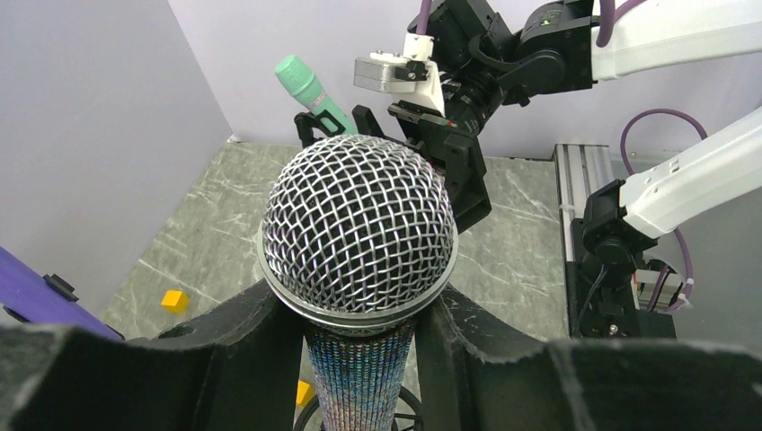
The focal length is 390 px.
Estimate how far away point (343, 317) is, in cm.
8.7
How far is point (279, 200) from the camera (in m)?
0.09
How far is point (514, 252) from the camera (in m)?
0.60
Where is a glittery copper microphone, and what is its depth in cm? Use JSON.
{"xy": [358, 244], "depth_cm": 8.6}
